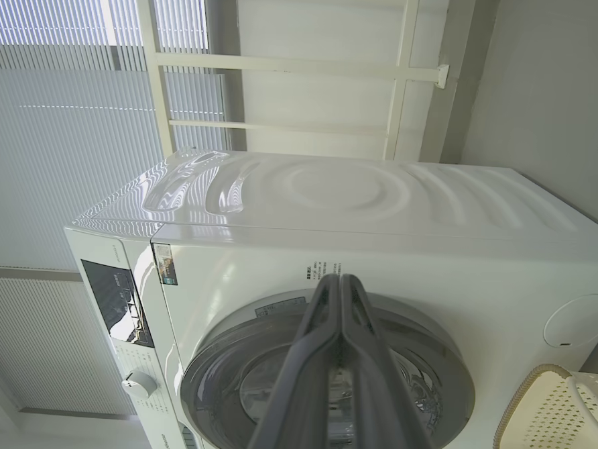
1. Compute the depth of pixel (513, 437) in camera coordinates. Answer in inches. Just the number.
19.3
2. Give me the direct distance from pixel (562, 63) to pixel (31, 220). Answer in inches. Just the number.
73.8
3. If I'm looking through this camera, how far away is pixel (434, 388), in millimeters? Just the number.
425
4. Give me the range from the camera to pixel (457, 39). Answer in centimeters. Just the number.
84.1
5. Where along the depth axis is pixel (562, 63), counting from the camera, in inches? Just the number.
21.2
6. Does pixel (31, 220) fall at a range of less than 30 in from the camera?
no
